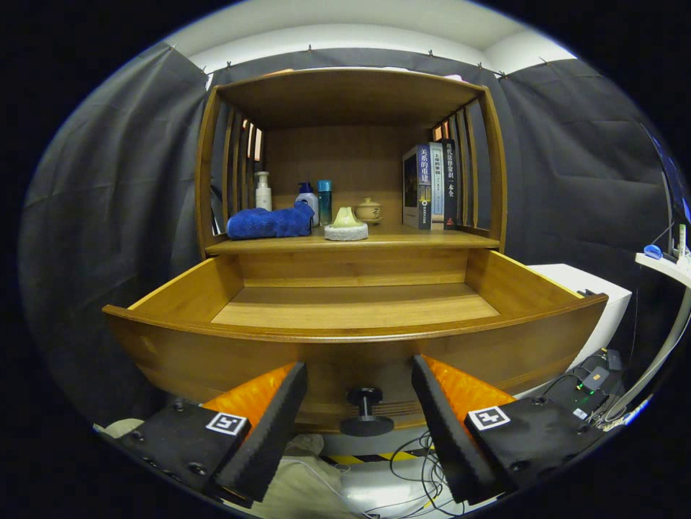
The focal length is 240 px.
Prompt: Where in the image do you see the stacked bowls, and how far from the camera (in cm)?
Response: I'd need a view that shows the stacked bowls, and this one doesn't.

Prompt: The blue towel closer than point (177,362)? Reply YES or NO.
Response: NO

Prompt: Can you tell if point (300,235) is closer to the camera than the wooden drawer located at (353,346)? Reply YES or NO.
Response: NO

Prompt: Point (344,380) or point (373,195): which one is nearer the camera?
Response: point (344,380)

Prompt: How far from the camera would you say point (424,278) is? Report lengths in cm.
Response: roughly 48.1 centimetres

